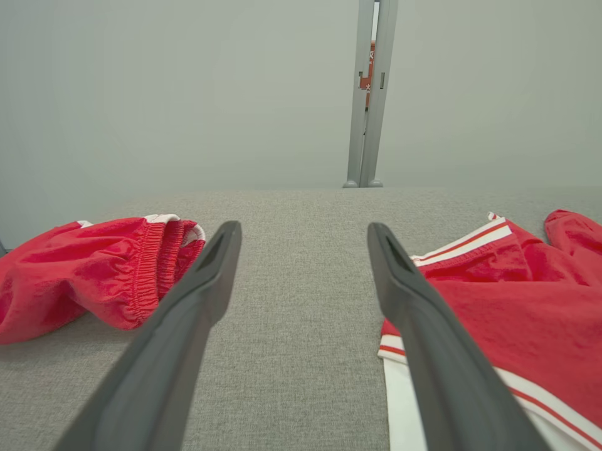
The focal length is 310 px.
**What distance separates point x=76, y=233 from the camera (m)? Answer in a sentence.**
Point x=76, y=233 lies at roughly 0.247 meters from the camera.

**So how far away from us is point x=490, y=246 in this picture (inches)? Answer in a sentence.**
Along the camera's viewing axis, point x=490, y=246 is 9.5 inches out.

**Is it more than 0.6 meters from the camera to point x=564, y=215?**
No.

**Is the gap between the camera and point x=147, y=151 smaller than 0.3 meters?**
No.

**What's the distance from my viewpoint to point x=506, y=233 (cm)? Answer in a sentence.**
The camera is separated from point x=506, y=233 by 24.9 centimeters.

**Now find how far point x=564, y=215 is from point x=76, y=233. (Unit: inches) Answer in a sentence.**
Point x=564, y=215 lies at a distance from point x=76, y=233 of about 19.7 inches.

